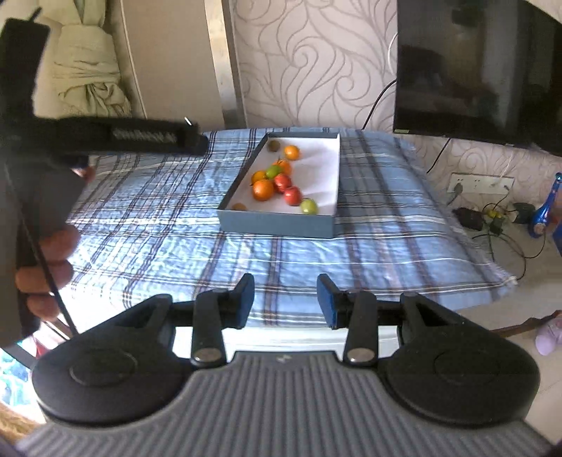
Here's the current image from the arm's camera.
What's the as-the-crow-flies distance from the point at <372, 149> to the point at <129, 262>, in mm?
~539 millimetres
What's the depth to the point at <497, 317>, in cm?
Estimated at 55.9 centimetres.
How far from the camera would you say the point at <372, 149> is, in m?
0.565 metres from the camera.
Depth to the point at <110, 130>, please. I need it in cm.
Roughly 9.5 centimetres.
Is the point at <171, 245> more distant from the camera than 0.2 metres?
yes
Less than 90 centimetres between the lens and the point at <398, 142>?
yes
